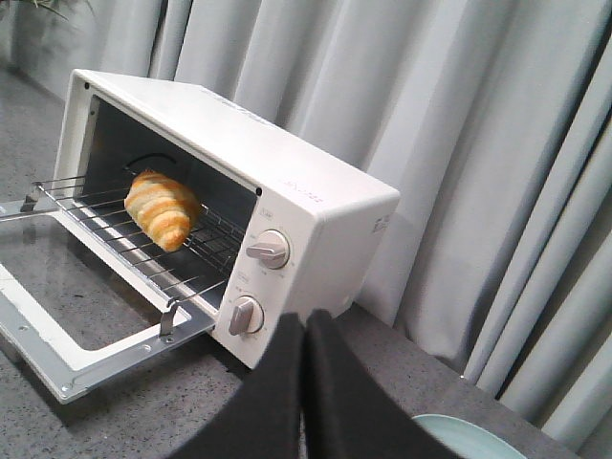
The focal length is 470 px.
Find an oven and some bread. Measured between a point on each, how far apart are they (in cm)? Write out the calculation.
Oven: pixel (283, 239), depth ≈ 42.2 cm
Bread: pixel (163, 206), depth ≈ 51.5 cm
Gap in the image plane ≈ 14.1 cm
Depth gap = 51.5 - 42.2 = 9.3 cm
Total distance = sqrt(gap in the image plane^2 + depth gap^2) = sqrt(14.1^2 + 9.3^2) = 16.9 cm
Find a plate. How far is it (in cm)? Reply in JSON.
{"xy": [462, 437], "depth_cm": 51.1}
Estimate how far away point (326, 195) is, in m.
0.455
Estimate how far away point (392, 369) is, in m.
0.604
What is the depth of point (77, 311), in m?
0.492
